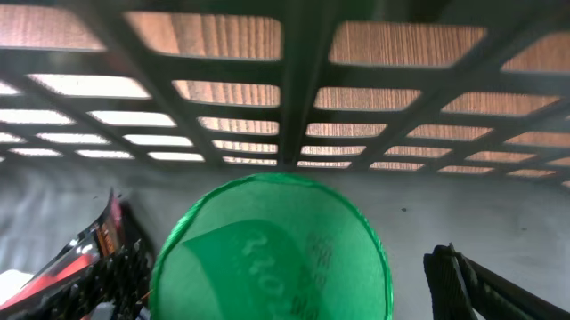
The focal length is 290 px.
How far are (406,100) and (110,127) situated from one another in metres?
0.103

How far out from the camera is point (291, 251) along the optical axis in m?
0.079

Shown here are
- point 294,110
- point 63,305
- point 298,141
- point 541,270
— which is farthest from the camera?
point 541,270

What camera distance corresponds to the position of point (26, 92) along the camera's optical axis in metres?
0.081

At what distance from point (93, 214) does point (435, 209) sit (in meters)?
0.197

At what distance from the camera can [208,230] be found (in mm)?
80

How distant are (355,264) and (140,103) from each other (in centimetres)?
7.8

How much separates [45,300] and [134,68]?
0.055m

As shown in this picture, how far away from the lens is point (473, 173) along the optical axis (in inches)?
6.17

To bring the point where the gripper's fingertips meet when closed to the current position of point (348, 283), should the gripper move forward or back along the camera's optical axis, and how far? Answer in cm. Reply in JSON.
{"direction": "back", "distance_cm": 1.7}

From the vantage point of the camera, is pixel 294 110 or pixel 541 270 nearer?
pixel 294 110

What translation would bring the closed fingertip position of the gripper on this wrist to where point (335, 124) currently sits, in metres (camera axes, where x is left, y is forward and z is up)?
(-0.018, 0.003, 0.046)

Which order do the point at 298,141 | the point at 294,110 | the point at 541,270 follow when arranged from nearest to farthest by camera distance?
the point at 294,110 → the point at 298,141 → the point at 541,270

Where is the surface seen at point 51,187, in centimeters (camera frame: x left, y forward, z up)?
(13.3, 16.2, -1.5)

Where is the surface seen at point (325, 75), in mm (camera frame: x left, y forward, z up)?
(-9, 69, 20)

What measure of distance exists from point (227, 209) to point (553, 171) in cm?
16.4

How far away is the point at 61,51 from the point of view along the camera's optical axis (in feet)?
0.205

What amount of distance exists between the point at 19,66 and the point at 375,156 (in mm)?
124

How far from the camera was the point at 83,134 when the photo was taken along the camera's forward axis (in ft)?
0.379

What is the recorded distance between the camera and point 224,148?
12.7cm

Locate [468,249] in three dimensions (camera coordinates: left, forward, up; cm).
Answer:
(-10.6, 16.6, -5.1)

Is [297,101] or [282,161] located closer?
[297,101]

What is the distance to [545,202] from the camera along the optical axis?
170 millimetres

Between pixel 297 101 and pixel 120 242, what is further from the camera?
pixel 120 242

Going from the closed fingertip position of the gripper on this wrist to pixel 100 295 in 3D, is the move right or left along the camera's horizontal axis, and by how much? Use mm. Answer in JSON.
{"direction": "left", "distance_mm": 48}

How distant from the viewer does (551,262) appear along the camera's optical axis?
0.166m

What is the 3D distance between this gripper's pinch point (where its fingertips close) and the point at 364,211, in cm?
8.7
